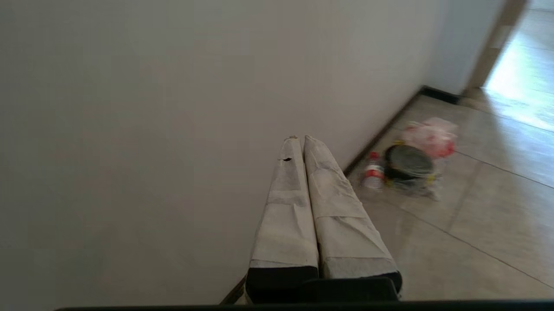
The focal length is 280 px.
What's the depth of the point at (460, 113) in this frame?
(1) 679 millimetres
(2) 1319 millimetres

2

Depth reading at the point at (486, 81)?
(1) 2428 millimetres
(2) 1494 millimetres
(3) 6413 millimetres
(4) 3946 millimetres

2

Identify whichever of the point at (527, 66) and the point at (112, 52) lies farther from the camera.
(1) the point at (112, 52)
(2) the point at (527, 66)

2

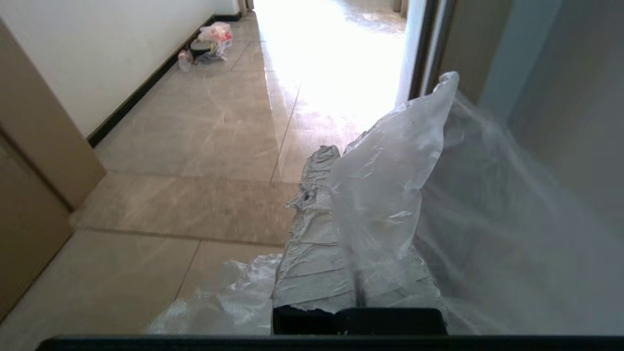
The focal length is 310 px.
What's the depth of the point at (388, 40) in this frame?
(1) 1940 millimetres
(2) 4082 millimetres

1

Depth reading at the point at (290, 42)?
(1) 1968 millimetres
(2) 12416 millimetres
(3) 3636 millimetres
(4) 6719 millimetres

1

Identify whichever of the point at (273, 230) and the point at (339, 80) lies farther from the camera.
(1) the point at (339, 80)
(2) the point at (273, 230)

1

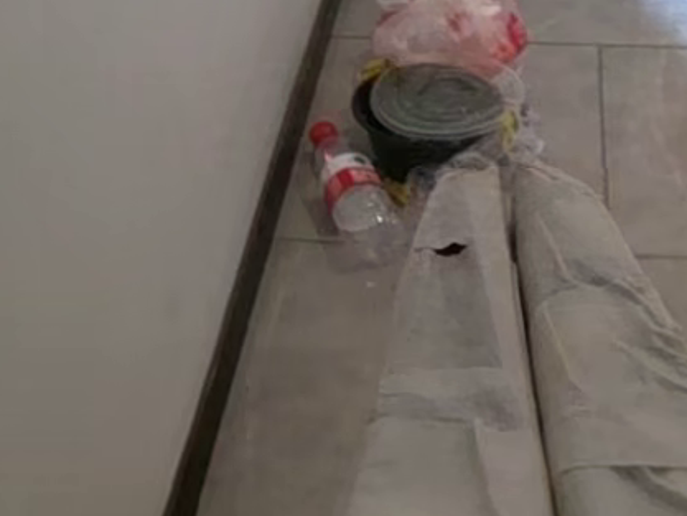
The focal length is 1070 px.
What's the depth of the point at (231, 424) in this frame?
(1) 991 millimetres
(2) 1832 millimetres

1

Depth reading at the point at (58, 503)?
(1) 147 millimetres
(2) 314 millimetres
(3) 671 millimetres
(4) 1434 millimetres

3

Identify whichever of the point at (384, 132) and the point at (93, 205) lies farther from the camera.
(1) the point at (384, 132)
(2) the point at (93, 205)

1

